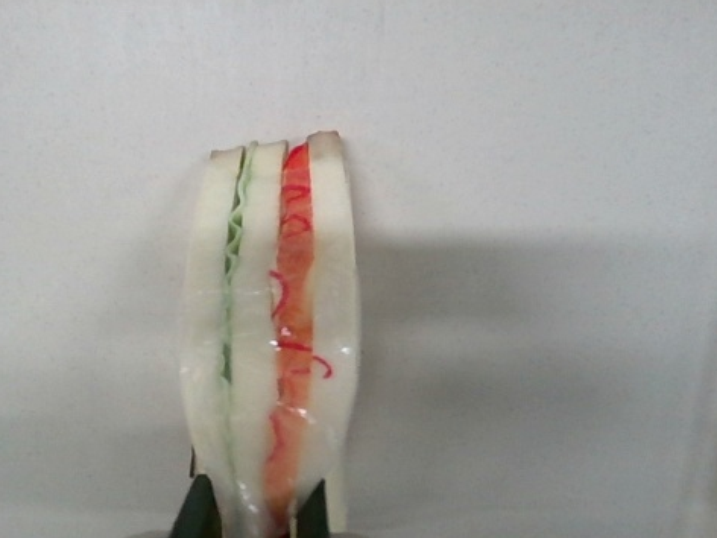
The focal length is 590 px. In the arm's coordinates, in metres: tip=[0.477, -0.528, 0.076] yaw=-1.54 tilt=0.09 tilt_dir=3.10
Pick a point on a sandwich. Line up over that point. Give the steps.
Sandwich: pixel (272, 373)
Spot straight below the gripper: (261, 506)
Error right in the picture ~ 0.004 m
Error up in the picture ~ 0.041 m
Picture right, in the arm's axes = (cos(yaw), sin(yaw)) = (cos(-1.54), sin(-1.54)) = (0.031, -1.000)
Picture up, in the arm's axes = (-sin(yaw), cos(yaw)) = (1.000, 0.031)
Move = error right * picture right + error up * picture up = 0.004 * (0.031, -1.000) + 0.041 * (1.000, 0.031) = (0.041, -0.003) m
Goal = tip + move = (0.477, -0.528) + (0.041, -0.003) = (0.518, -0.531) m
Distance to move = sqrt(0.041**2 + (-0.003)**2) = 0.041 m
Lined up to begin with (within 0.02 m)? 0.041 >= 0.02, so no
